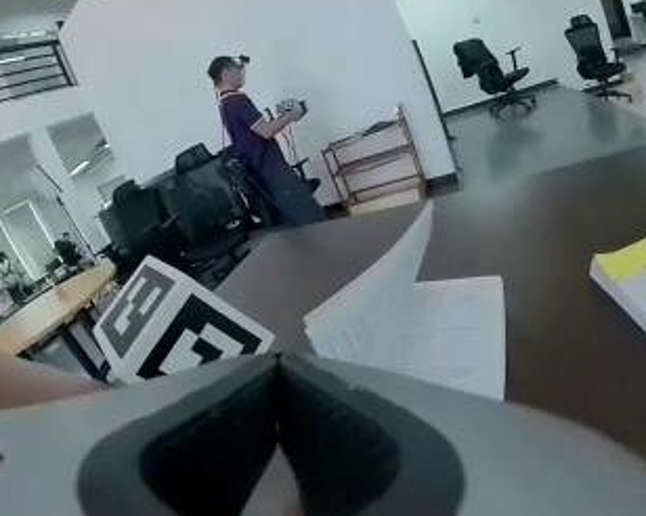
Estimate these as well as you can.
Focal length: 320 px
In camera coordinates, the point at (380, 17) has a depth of 209cm.
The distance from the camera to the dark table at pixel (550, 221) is 50cm.
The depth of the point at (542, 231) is 49cm.
